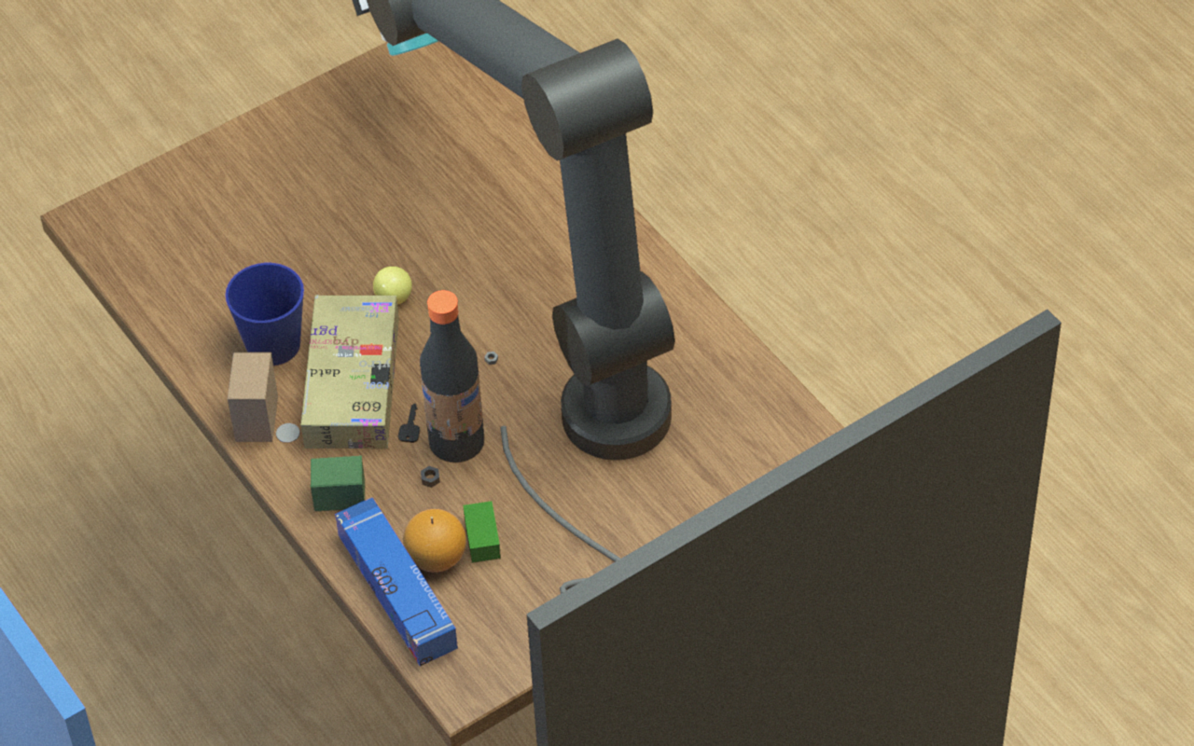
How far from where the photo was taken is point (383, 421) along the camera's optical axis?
333.1 centimetres

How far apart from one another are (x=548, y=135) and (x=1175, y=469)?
1.40 meters

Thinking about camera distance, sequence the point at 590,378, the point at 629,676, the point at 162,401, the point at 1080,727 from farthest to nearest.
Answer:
the point at 162,401 > the point at 1080,727 > the point at 590,378 > the point at 629,676

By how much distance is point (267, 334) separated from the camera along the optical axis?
11.086ft

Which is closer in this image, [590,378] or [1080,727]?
[590,378]

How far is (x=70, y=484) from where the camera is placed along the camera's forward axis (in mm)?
4158

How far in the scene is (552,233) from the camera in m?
3.54

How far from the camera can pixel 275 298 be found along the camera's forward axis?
135.53 inches

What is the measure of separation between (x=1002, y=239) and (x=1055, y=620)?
63.9 centimetres

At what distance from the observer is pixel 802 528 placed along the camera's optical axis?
2832 mm

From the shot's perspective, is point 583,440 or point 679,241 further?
point 679,241

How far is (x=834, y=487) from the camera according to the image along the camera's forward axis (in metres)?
2.82

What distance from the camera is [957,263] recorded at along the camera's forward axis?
435.4cm

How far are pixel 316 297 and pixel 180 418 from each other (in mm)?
833

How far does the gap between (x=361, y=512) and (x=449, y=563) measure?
11.0 centimetres

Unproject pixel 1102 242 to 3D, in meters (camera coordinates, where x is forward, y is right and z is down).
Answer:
(4.370, 0.701, -0.180)

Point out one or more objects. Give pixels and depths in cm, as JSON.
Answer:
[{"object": "ball", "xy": [393, 283], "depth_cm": 345.4}, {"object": "block", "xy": [337, 482], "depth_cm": 327.8}]

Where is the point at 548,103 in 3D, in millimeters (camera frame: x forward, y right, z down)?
(2991, -46, -256)
